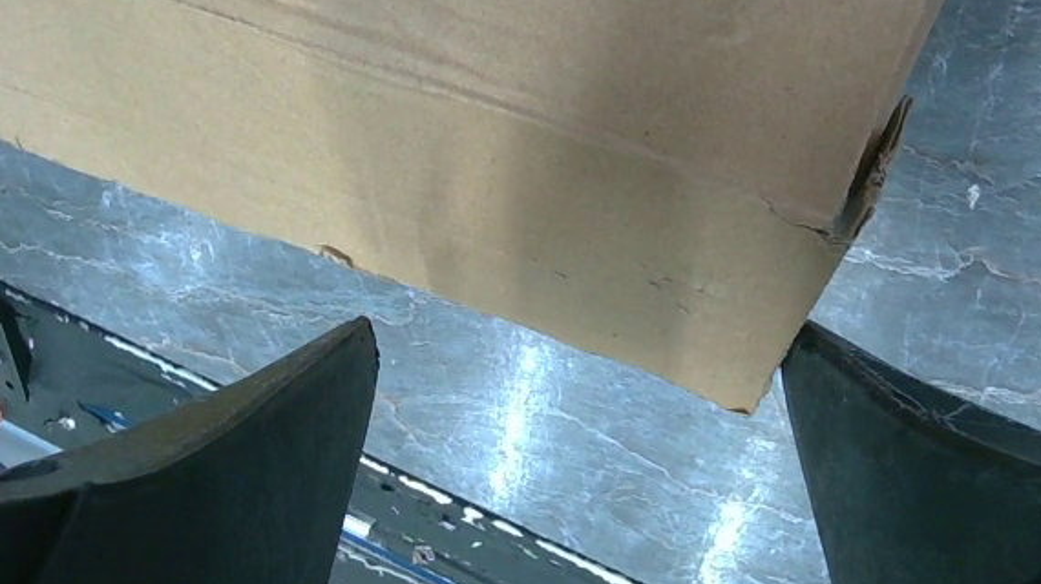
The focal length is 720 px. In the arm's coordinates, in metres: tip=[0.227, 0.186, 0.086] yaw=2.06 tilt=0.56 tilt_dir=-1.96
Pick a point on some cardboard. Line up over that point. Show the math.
Cardboard: pixel (567, 73)
Spot straight below the gripper: (575, 338)
Offset right in the image: about 0.005 m
Offset up in the image: about 0.058 m
Image right, in the arm's axes = (cos(yaw), sin(yaw)) = (cos(2.06), sin(2.06)) = (-0.470, 0.883)
Image up, in the arm's axes = (-sin(yaw), cos(yaw)) = (-0.883, -0.470)
Move = offset right * image right + offset up * image up = 0.005 * (-0.470, 0.883) + 0.058 * (-0.883, -0.470) = (-0.054, -0.023) m
New position = tip + move = (0.227, 0.186) + (-0.054, -0.023) = (0.173, 0.163) m
Length of the move = sqrt((-0.054)^2 + (-0.023)^2) = 0.059 m
Lined up already (within 0.02 m)? 0.059 >= 0.02, so no
